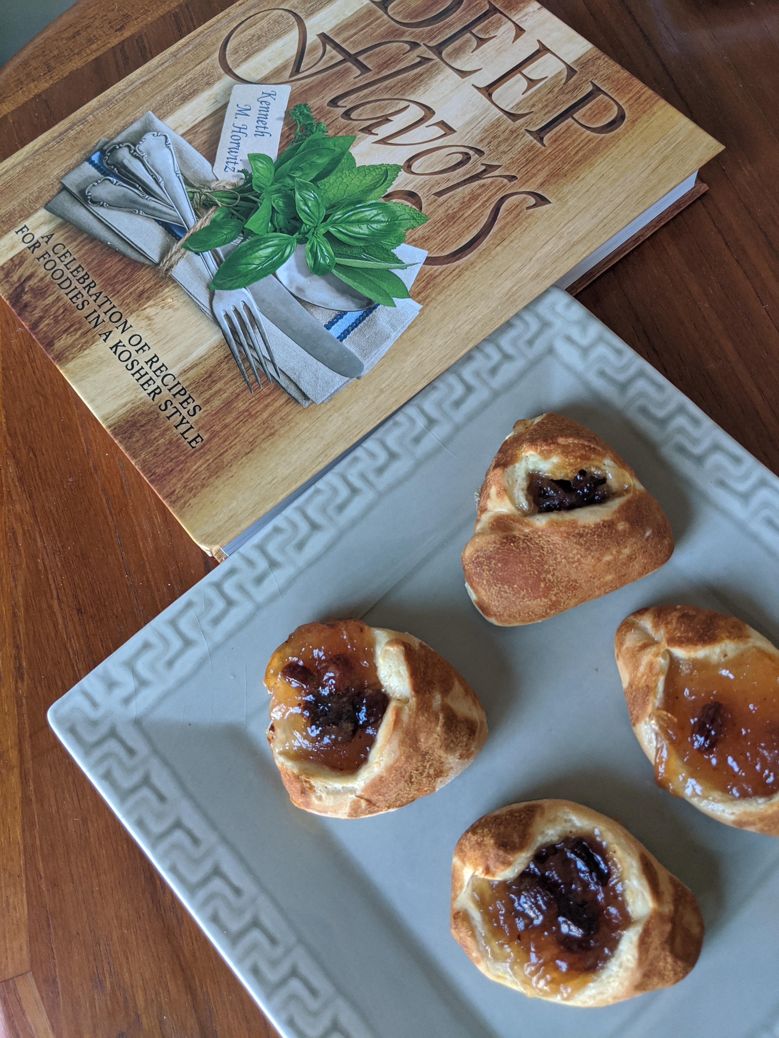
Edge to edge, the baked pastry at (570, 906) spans 0.068 m.
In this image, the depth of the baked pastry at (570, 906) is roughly 0.339 m.
